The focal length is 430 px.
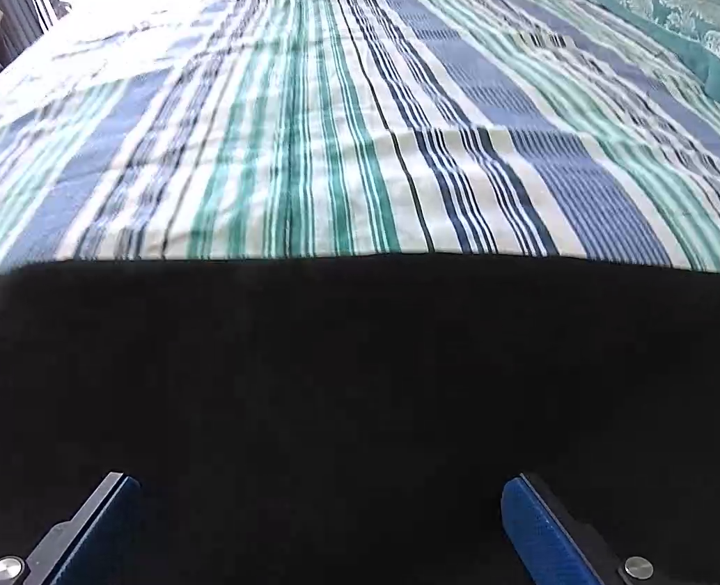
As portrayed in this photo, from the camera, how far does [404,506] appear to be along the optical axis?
0.11m

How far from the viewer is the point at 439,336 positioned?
0.15 meters

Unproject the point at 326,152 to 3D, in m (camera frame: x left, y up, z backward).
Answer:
(0.018, 0.083, -0.244)

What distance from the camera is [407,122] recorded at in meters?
0.27

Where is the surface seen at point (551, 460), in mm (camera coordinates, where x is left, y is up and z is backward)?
(-62, -51, -119)

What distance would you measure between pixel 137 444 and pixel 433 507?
0.323 ft

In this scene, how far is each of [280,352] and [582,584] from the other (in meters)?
0.12

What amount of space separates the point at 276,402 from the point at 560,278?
122 millimetres

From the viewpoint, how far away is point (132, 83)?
1.262 ft

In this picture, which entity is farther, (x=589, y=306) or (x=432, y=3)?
(x=432, y=3)

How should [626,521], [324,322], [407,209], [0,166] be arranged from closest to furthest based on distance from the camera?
[626,521] → [324,322] → [407,209] → [0,166]

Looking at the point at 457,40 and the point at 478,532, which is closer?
the point at 478,532

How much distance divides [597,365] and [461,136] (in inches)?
6.48

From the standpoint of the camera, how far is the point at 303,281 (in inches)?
6.45

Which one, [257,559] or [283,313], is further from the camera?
[283,313]

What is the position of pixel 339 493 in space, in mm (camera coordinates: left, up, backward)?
(5, -58, -115)

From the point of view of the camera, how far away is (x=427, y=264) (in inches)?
6.62

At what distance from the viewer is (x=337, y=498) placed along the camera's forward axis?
0.373ft

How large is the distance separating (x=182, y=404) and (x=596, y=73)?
1.509ft

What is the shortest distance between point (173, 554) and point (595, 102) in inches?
16.00

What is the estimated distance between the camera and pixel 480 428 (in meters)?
0.13

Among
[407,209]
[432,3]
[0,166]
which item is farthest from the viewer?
[432,3]

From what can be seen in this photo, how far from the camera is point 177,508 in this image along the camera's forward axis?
0.11 meters
